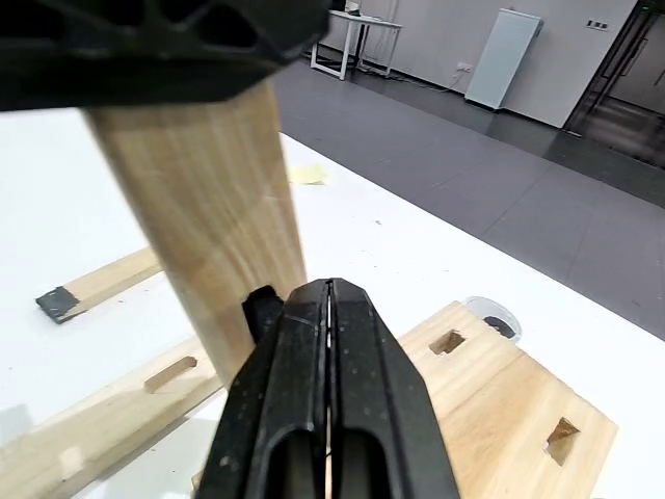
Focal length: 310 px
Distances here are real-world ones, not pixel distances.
The estimated distance from the spot at pixel (411, 273) to the spot at pixel (237, 211) is nine inches.
The estimated distance from the spot at pixel (174, 372) to the spot at pixel (204, 121) is six inches.
The estimated distance from the spot at pixel (132, 441) to the spot at pixel (249, 191) is six inches.
The picture puts the spot at pixel (174, 372) at a depth of seven inches.
The distance from the camera to the spot at pixel (466, 276) is twelve inches.
The depth at the spot at pixel (132, 441) is six inches.
From the viewpoint of this photo, the spot at pixel (237, 211) is three inches away.
Looking through the camera, the spot at pixel (204, 121) is about three inches away.
